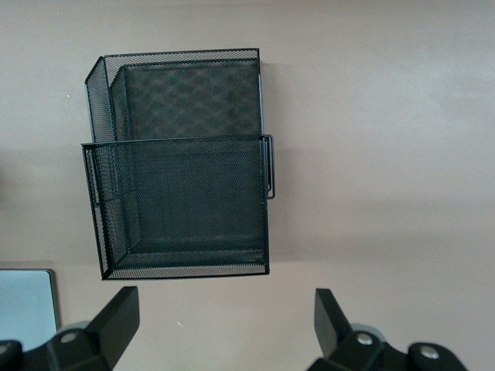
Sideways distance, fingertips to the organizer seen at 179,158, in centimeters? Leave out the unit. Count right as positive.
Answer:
-11.3
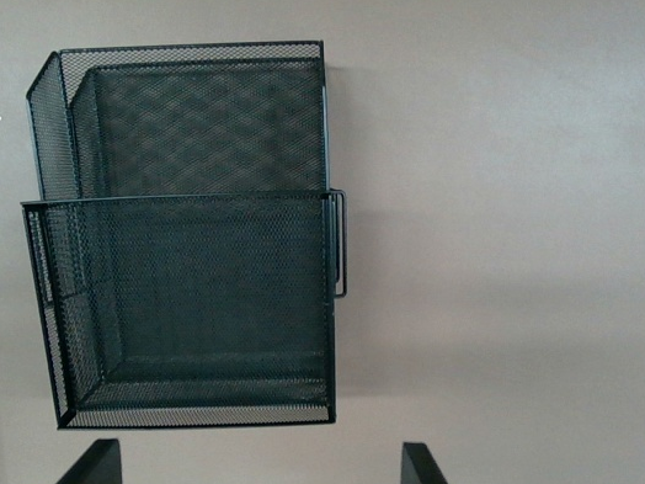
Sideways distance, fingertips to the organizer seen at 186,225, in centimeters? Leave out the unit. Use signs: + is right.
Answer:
-10.8
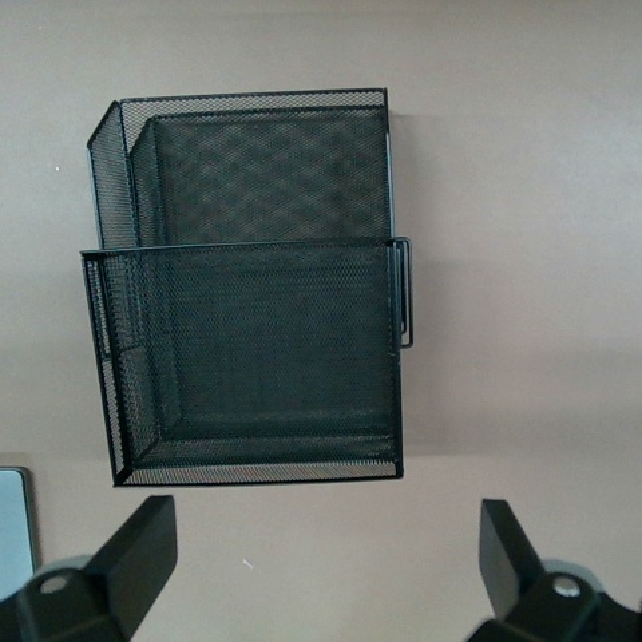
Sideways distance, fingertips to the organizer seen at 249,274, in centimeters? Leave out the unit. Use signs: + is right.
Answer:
-11.1
